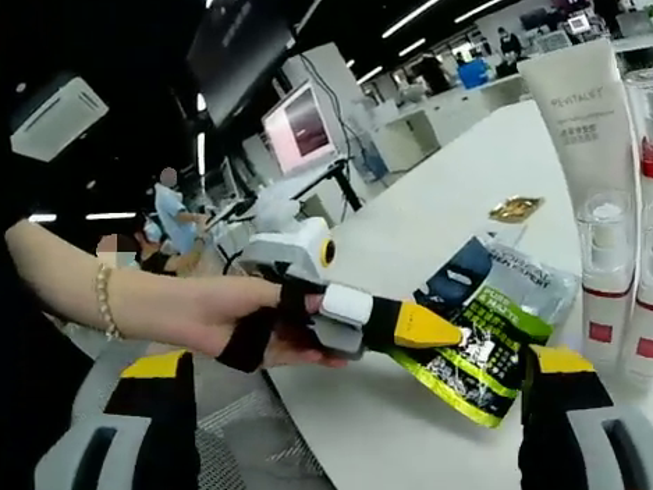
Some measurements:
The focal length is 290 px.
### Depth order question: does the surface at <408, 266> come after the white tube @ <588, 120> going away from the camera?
Yep

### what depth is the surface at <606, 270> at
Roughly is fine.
9 centimetres

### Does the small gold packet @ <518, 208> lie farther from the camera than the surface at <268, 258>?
Yep

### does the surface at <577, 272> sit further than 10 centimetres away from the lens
Yep

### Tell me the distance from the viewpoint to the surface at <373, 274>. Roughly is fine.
42 centimetres

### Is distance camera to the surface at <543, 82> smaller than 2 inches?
Nope

